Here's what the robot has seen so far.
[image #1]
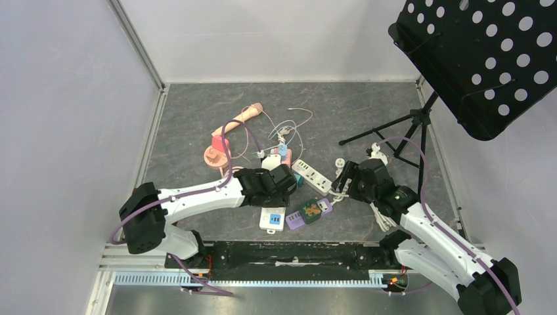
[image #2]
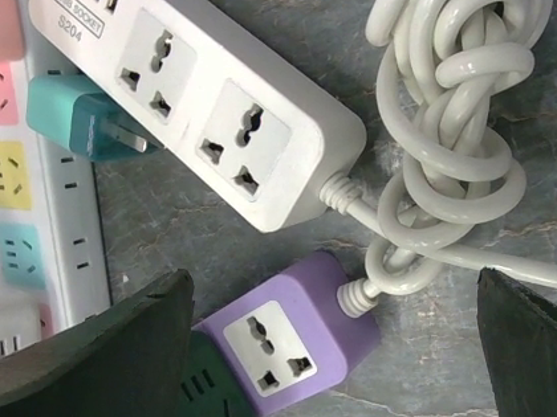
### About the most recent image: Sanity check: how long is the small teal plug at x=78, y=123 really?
5.2 cm

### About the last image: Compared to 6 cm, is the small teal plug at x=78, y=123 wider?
no

